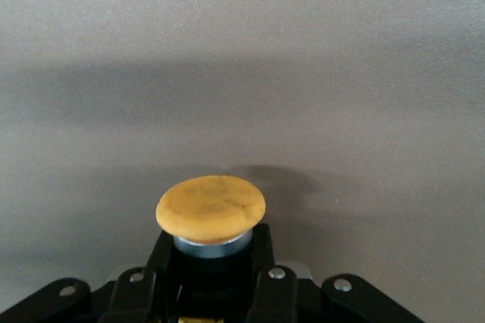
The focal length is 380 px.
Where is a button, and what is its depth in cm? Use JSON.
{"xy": [211, 208], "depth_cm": 13.4}
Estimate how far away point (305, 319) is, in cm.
10.5
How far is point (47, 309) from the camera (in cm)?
10.1
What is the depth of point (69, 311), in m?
0.10
